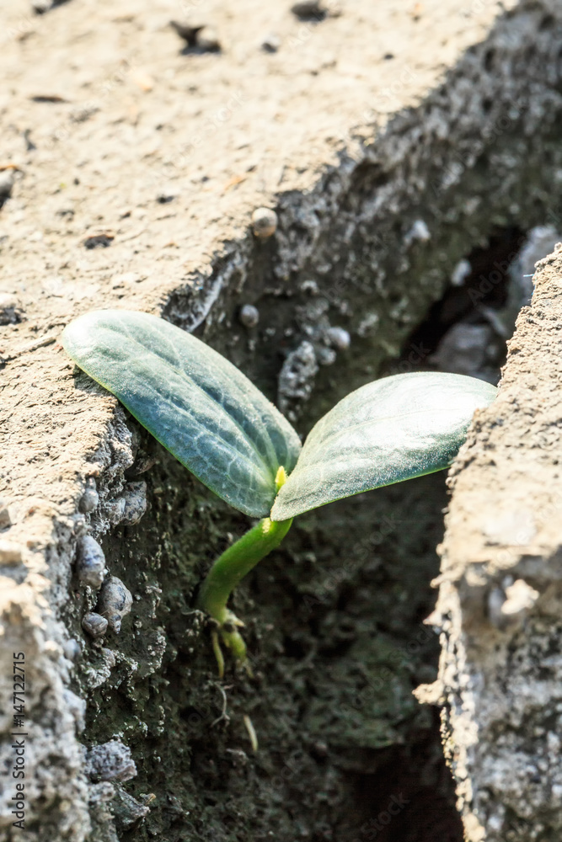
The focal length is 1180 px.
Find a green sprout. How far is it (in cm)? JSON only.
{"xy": [264, 438], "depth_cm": 17.0}
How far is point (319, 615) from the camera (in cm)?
20.2
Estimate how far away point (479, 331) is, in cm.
23.4
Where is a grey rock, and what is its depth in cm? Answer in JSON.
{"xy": [90, 562], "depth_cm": 15.1}
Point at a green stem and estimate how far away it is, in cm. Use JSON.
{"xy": [234, 575], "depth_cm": 17.1}
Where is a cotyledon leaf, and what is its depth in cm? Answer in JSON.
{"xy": [189, 402], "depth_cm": 16.2}
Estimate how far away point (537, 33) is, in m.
0.25
